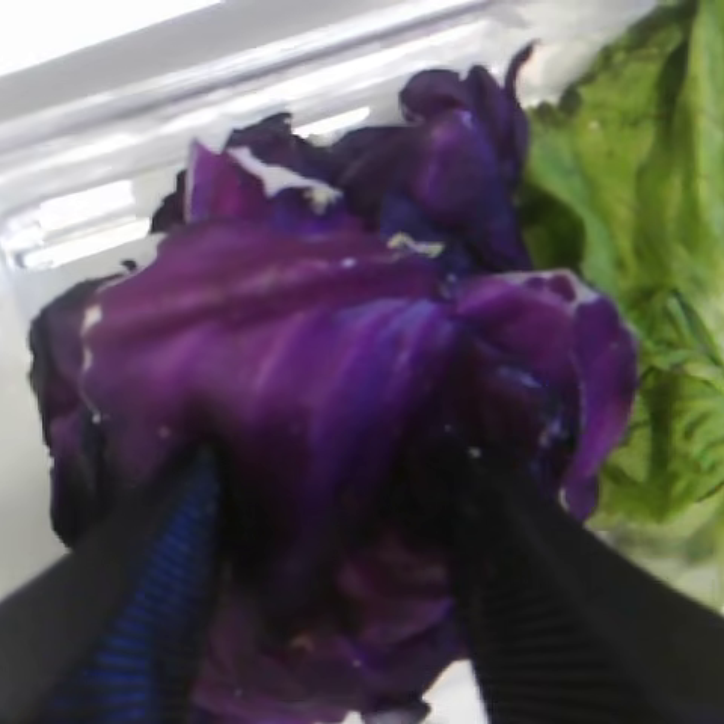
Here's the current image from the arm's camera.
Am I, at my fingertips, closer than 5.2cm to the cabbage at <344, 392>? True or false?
true

